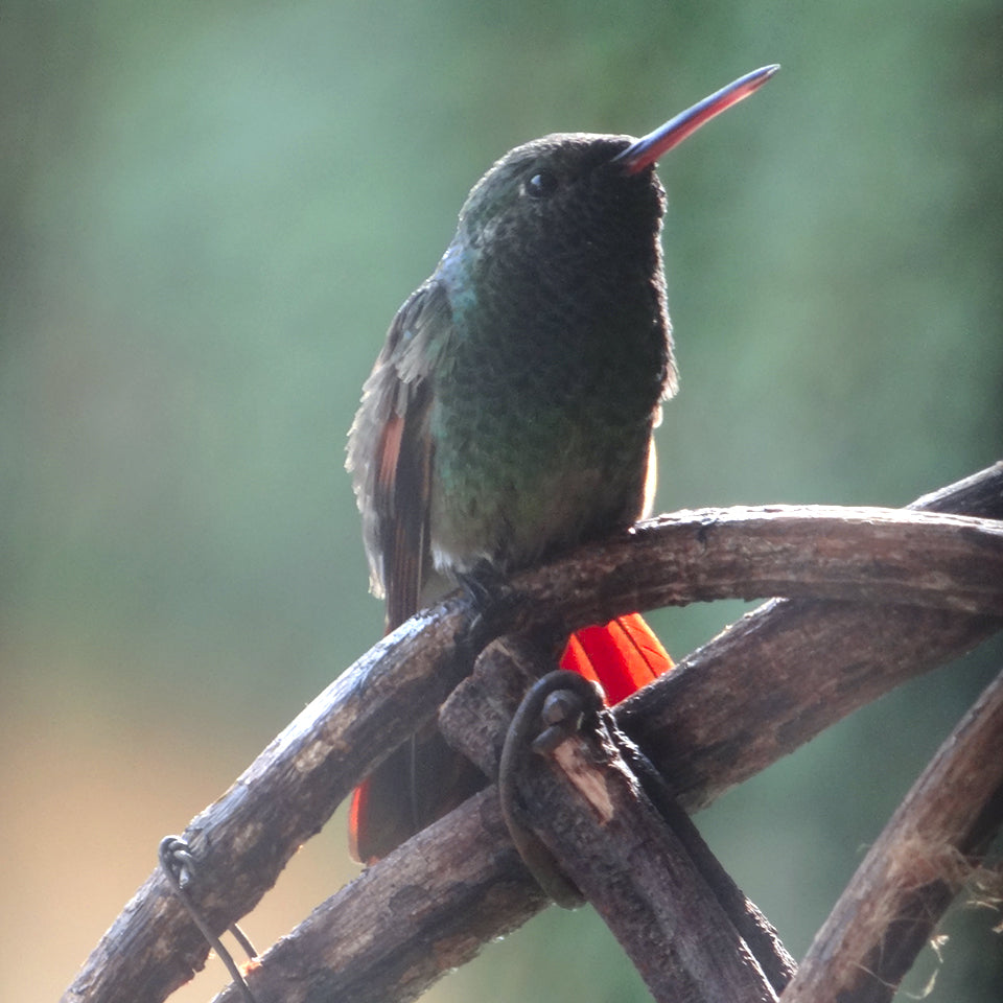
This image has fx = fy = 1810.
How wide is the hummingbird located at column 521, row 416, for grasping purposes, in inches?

1.2 in

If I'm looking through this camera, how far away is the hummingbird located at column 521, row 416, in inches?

7.6 in

